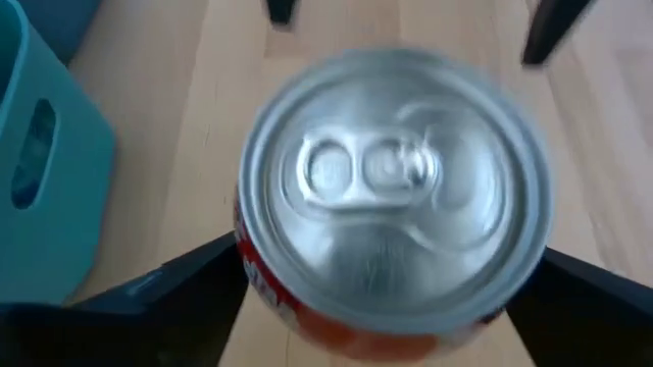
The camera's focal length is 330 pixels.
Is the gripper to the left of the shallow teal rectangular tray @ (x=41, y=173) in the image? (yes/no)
No.
